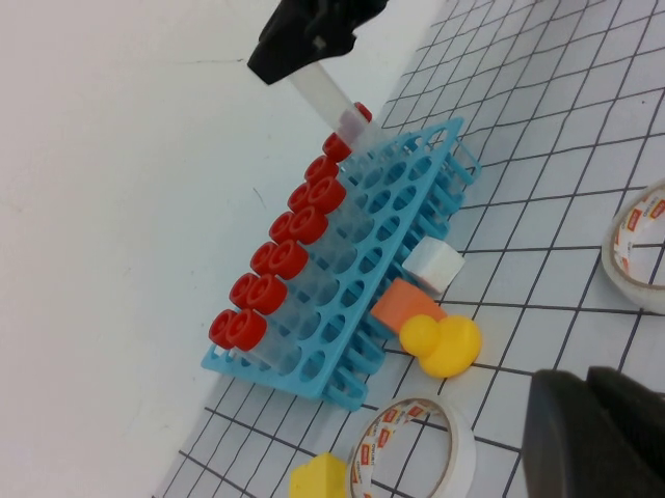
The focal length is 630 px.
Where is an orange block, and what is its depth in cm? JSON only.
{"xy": [402, 301], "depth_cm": 45.8}
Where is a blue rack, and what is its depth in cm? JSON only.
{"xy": [411, 178], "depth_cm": 54.1}
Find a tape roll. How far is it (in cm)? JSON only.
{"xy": [398, 410], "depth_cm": 42.6}
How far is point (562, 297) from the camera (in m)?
0.41
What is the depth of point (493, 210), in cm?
51.3
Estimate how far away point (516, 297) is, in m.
0.43
